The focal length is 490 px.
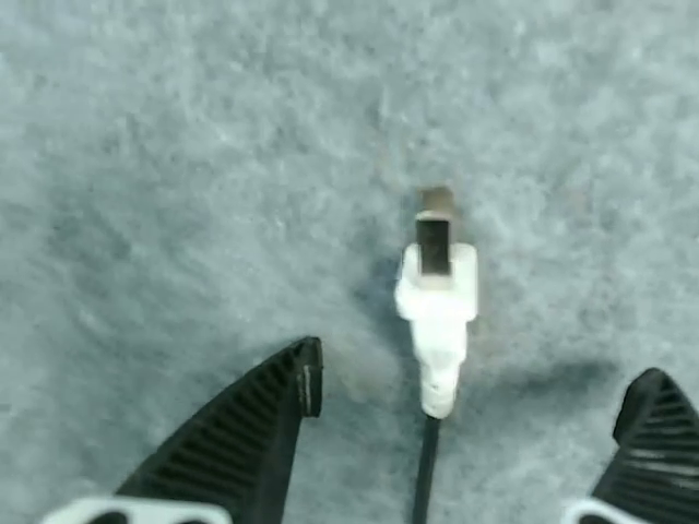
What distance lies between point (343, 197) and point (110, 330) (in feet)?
0.217

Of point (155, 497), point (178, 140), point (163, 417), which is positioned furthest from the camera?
point (163, 417)

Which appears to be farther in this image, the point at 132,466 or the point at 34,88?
the point at 132,466

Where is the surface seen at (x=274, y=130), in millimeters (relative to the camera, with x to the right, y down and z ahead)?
(-17, -26, 98)

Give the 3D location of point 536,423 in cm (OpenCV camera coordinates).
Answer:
(4.3, 4.0, 12.3)

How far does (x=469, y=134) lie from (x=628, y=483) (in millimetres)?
66

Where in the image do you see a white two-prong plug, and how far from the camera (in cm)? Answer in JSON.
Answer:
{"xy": [437, 288], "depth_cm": 8.9}

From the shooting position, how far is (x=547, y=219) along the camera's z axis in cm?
10.2

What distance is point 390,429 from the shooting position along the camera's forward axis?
0.126 metres

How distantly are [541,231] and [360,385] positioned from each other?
55 mm

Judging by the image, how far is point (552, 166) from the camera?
3.84 inches

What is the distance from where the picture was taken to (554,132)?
9.5 cm

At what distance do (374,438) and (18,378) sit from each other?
0.093 m

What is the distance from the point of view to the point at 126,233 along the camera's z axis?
0.357ft

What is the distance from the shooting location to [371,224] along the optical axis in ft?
0.342

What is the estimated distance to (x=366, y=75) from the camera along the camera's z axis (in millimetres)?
92

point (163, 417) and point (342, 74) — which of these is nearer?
point (342, 74)

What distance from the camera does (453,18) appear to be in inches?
3.45
